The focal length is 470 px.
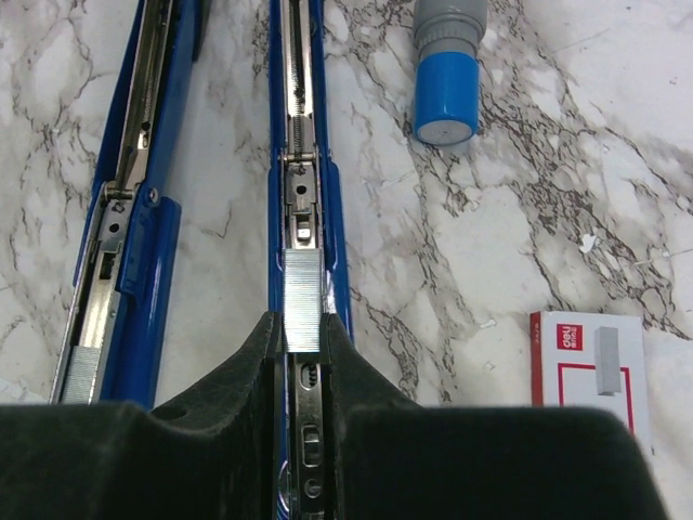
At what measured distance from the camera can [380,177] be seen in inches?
8.45

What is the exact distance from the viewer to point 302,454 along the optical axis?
0.15 meters

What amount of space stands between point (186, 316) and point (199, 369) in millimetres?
23

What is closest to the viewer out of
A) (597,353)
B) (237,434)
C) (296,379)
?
(237,434)

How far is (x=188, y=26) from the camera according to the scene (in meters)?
0.21

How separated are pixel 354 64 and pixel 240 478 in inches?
8.20

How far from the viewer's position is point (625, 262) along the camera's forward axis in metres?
0.20

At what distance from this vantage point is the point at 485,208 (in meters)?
0.21

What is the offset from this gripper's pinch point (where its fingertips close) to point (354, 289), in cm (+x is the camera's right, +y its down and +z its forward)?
(1.6, -0.7, 5.3)

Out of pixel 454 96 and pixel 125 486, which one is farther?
pixel 454 96

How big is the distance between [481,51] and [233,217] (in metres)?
0.14

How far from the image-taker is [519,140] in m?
0.22

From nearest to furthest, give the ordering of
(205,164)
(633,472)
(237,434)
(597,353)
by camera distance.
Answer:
(633,472), (237,434), (597,353), (205,164)

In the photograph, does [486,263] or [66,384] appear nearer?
[66,384]

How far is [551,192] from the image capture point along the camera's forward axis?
21.3 cm

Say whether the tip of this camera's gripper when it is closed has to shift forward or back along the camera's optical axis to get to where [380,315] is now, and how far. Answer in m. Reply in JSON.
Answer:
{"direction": "forward", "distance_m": 0.050}

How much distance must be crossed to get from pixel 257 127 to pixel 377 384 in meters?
0.17

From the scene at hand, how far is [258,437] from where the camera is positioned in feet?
0.26

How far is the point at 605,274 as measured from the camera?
203 millimetres

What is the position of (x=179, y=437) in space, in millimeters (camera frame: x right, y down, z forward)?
(-15, 16, 42)

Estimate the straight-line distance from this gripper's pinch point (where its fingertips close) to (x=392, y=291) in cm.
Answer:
6.2

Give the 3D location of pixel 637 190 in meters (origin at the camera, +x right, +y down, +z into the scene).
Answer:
(0.128, -0.031, 0.213)

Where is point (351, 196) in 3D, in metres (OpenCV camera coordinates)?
(0.002, -0.028, 0.212)

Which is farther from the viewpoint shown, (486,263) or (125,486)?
(486,263)

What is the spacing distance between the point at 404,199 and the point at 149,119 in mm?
115

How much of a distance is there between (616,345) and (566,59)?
137 millimetres

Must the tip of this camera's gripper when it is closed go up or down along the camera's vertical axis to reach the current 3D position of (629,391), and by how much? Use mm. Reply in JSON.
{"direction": "down", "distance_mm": 30}
